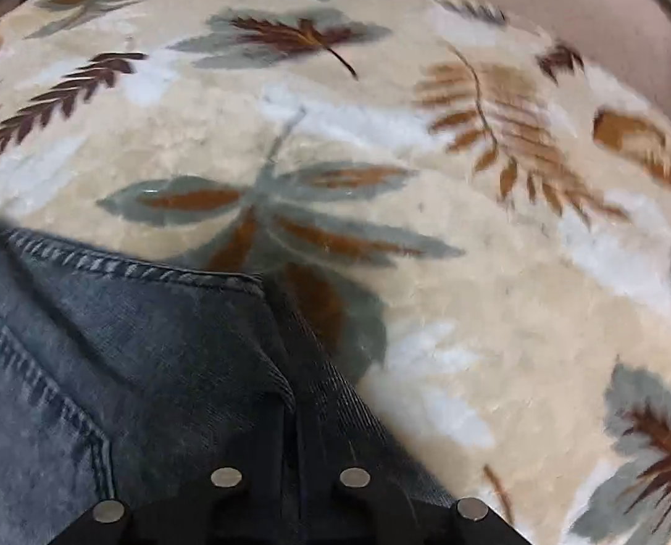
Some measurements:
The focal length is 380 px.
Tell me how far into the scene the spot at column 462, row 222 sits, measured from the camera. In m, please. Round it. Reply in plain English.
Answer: Close to 0.18 meters.
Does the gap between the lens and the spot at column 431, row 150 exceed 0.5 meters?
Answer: no
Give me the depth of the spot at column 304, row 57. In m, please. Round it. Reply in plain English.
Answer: Depth: 0.24 meters.
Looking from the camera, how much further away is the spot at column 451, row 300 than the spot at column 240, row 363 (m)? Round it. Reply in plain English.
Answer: I'd say 0.04 meters.
